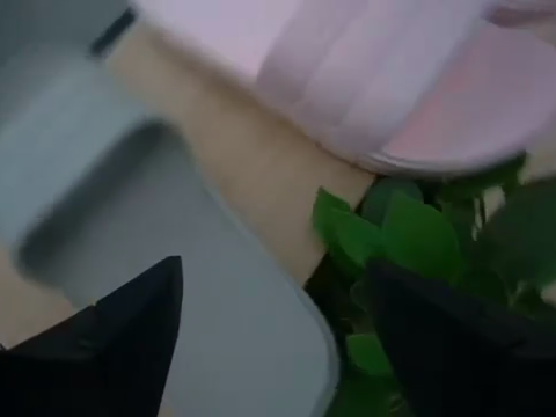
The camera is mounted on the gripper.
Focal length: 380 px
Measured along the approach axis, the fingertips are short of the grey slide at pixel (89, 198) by nine centimetres.
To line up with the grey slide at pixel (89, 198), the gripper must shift left.
